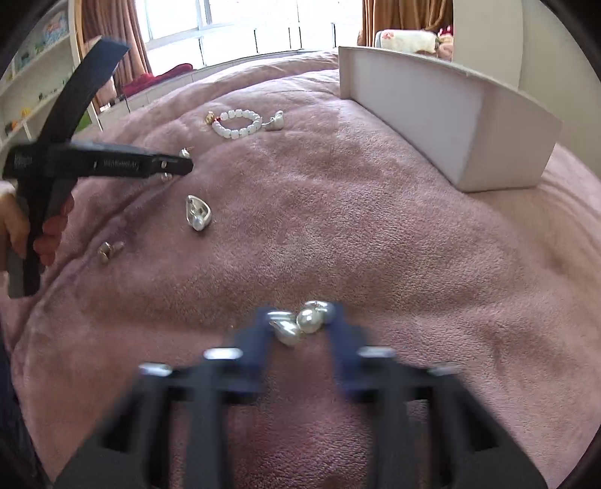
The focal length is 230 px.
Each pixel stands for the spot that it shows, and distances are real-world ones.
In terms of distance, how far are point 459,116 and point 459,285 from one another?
124 millimetres

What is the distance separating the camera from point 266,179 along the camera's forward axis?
0.584ft

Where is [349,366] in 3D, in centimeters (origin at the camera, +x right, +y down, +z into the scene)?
(1.8, 4.2, 7.5)

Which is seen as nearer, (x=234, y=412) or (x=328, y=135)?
(x=234, y=412)

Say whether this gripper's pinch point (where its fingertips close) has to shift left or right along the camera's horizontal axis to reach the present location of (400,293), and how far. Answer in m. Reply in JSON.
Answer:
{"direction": "right", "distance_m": 0.052}

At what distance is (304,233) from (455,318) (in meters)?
0.10

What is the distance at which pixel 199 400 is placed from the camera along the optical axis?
0.06m

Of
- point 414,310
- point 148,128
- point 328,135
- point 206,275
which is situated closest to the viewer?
point 414,310

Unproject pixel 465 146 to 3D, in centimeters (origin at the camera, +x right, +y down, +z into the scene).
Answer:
(12.6, -7.8, 12.9)

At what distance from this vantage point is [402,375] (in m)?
0.07

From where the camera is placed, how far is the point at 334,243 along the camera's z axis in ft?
0.45

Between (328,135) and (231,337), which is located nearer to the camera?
(231,337)

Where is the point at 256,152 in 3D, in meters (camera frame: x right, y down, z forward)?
(-0.041, -0.092, 0.201)

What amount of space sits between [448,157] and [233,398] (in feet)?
0.71

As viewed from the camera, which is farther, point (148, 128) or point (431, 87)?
point (148, 128)

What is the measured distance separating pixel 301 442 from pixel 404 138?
0.907ft

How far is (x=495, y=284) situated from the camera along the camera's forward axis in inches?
3.94

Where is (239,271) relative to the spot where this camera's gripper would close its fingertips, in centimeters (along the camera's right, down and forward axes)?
(-3.7, -2.4, 0.3)

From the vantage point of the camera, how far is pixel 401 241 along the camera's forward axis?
0.427ft

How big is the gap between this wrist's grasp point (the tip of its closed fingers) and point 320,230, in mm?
52

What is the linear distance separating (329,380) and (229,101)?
1.214ft

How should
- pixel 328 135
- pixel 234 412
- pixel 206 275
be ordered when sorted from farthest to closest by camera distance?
pixel 328 135
pixel 206 275
pixel 234 412

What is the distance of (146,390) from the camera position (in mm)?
55

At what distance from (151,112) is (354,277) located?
453 mm

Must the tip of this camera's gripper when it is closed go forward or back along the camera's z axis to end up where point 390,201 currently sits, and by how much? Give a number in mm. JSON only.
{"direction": "forward", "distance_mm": 22}

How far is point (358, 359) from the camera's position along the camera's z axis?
2.93 inches

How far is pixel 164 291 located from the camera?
0.13 metres
